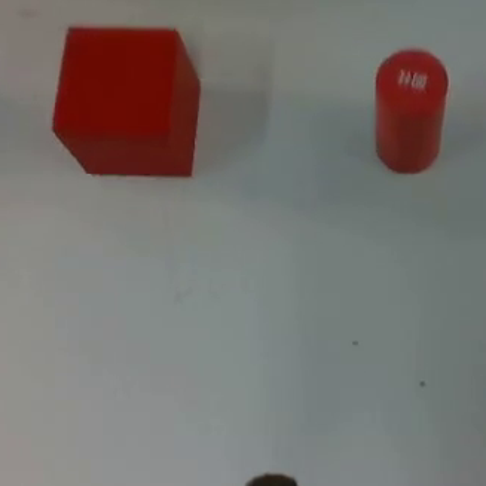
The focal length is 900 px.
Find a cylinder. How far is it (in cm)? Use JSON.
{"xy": [410, 109], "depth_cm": 35.6}
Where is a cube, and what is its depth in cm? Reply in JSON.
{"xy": [125, 100], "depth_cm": 37.8}
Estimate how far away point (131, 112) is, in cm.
37.6
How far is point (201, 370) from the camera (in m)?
0.389
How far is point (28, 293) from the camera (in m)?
0.405
